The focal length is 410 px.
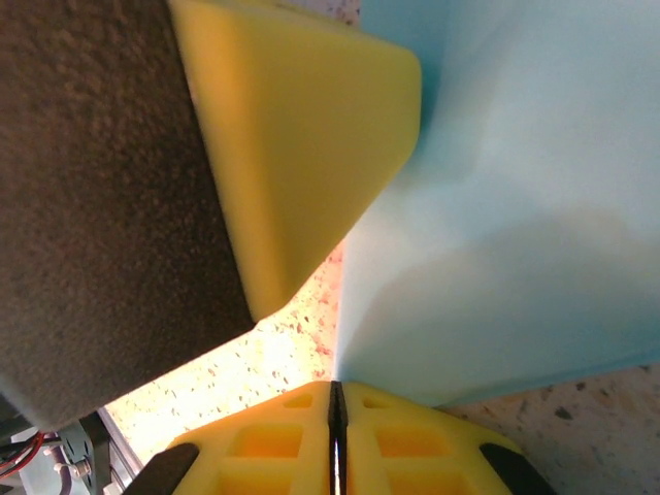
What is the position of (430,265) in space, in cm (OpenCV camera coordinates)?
(1.8, 0.2, 7.2)

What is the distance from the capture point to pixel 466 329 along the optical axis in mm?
70

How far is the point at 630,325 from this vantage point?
54 mm

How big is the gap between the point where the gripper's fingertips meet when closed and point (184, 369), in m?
0.083

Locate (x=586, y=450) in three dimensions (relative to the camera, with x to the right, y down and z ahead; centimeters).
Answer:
(3.9, 3.0, 6.1)

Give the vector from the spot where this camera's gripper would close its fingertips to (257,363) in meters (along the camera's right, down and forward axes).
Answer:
(-0.023, -0.002, 0.024)

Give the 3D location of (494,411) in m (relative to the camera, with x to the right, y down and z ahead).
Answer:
(0.028, 0.028, 0.070)

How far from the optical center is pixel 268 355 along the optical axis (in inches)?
4.41

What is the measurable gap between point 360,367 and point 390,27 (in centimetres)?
6.7

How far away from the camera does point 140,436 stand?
0.675 ft

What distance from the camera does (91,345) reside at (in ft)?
0.148

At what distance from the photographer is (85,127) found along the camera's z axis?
0.107ft

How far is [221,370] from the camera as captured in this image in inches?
5.21

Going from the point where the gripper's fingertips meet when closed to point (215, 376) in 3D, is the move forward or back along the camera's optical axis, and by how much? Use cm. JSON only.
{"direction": "forward", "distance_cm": 4.3}

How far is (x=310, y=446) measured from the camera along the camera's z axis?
62 millimetres

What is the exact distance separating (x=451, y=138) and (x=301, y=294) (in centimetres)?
5.1

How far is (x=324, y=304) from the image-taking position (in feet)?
0.304

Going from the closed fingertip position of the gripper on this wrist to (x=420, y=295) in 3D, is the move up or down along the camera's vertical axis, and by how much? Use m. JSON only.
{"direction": "up", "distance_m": 0.026}

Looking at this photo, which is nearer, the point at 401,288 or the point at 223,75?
the point at 223,75

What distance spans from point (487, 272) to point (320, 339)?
45 millimetres

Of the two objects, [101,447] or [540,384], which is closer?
[540,384]

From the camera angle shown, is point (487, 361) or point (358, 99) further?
point (487, 361)

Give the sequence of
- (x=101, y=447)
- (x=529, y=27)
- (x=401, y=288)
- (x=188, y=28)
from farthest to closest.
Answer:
(x=101, y=447), (x=401, y=288), (x=529, y=27), (x=188, y=28)

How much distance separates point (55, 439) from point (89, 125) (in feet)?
1.146

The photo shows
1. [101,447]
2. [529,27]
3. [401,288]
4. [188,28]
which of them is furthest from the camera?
[101,447]

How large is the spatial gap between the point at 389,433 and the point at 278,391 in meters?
0.050
